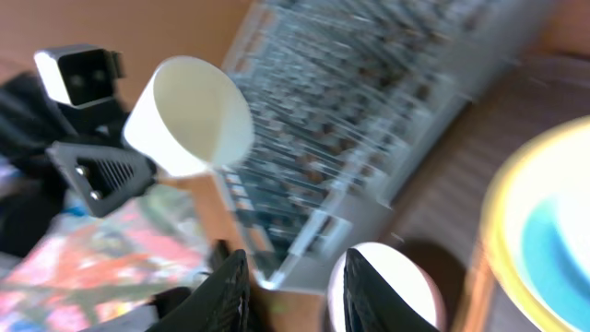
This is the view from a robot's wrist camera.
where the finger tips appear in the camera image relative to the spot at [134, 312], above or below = above
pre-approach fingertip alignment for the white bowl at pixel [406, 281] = right by 0.108 m and down by 0.149 m
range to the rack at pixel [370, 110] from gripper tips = 0.372 m
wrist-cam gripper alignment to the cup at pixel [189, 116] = left by 0.066 m and up by 0.020 m
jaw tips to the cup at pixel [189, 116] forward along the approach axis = 0.113 m
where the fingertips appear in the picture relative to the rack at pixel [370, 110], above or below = below
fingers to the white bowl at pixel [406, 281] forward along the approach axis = 0.141 m
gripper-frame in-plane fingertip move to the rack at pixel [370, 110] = right by 0.110 m and down by 0.036 m
